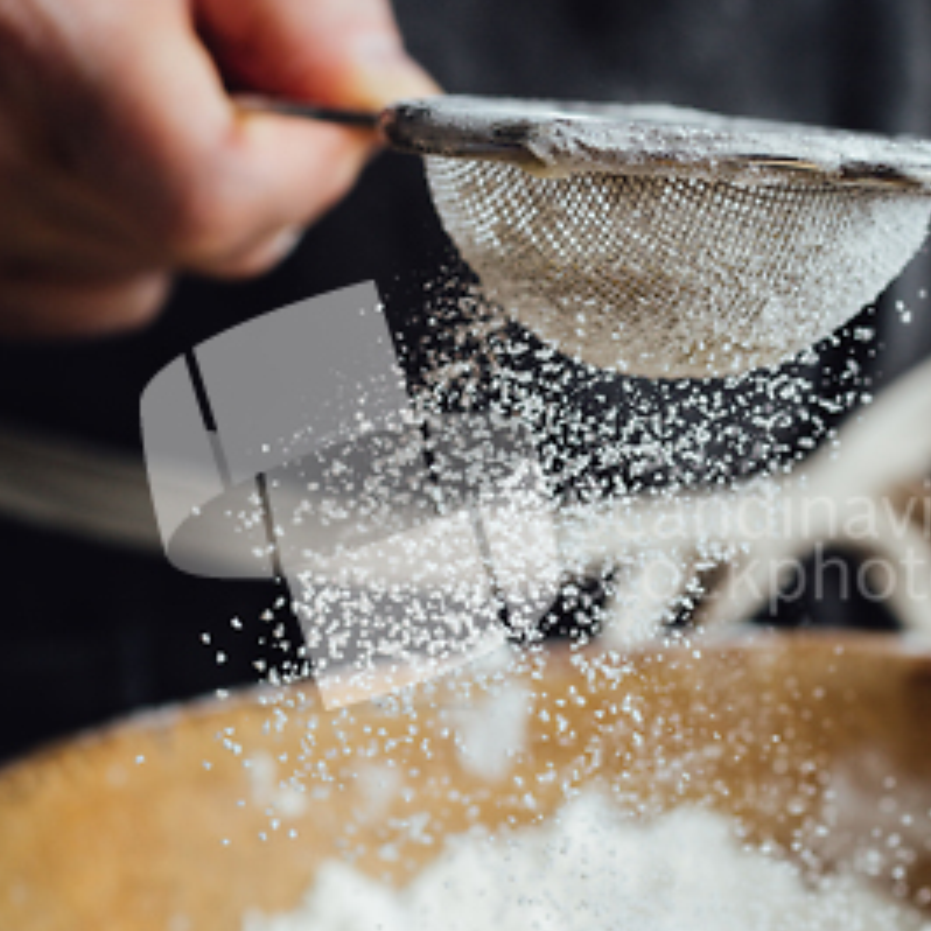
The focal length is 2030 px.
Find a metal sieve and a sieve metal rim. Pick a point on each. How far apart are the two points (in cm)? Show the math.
Metal sieve: pixel (666, 222), depth ≈ 36.0 cm
Sieve metal rim: pixel (670, 145), depth ≈ 34.2 cm
Gap in the image plane ≈ 1.1 cm
Depth gap = 36.0 − 34.2 = 1.8 cm
Distance = √(gap in the image plane² + depth gap²) = √(1.1² + 1.8²) = 2.1 cm
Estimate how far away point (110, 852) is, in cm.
43.9
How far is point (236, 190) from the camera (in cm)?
45.4
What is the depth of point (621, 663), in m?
0.401
